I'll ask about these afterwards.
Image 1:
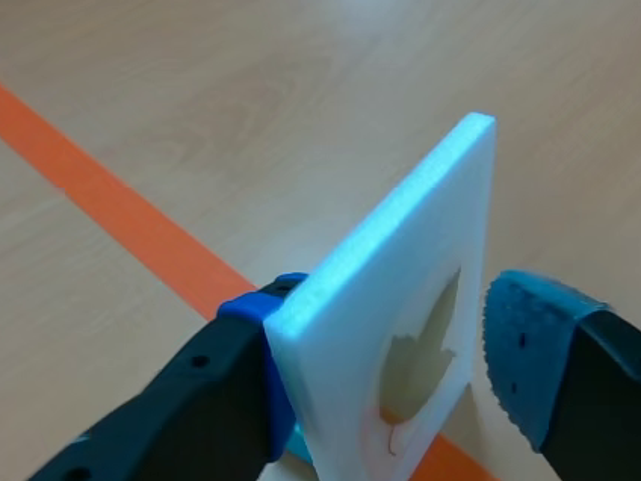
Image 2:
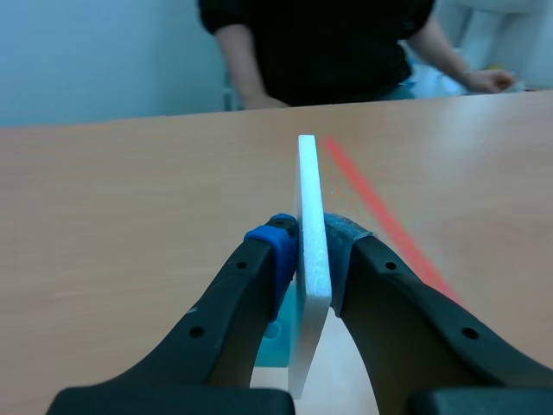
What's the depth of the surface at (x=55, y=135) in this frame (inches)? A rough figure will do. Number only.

16

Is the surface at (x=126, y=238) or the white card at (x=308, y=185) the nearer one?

white card at (x=308, y=185)

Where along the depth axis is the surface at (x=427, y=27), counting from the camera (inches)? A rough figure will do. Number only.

31

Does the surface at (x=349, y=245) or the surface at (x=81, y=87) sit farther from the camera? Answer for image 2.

surface at (x=81, y=87)

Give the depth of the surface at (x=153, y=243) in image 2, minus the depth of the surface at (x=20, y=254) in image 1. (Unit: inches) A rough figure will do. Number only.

3

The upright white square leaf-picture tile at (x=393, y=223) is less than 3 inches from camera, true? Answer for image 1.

No.

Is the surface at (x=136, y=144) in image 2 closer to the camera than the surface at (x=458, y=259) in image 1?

No.

